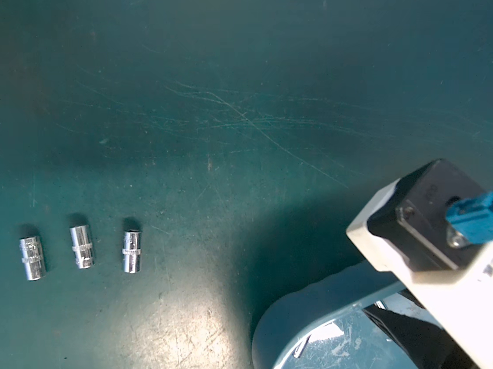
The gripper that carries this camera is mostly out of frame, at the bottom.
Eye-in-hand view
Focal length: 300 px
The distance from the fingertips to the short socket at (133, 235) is 113mm.
